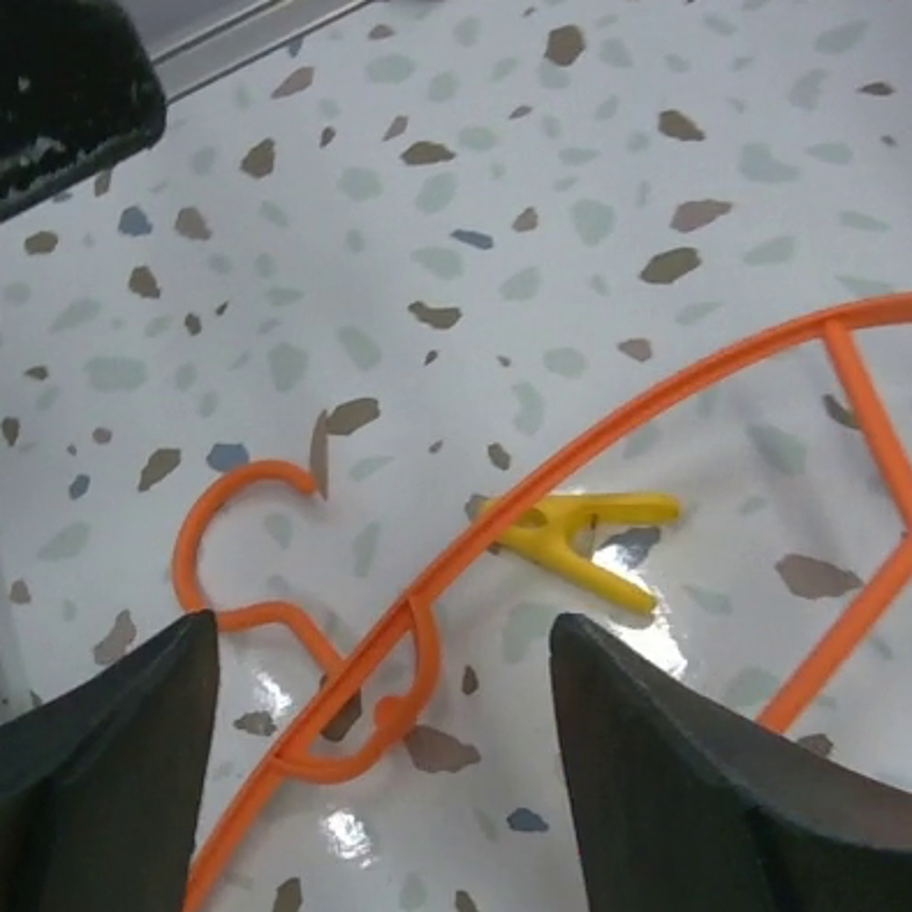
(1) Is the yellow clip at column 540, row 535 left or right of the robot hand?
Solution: Right
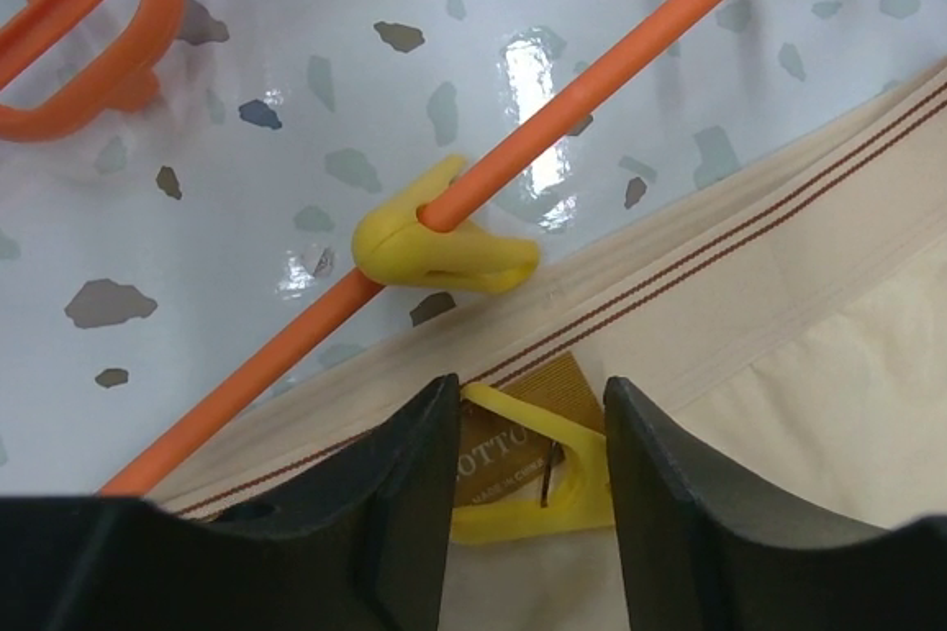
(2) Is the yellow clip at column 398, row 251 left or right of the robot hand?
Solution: Left
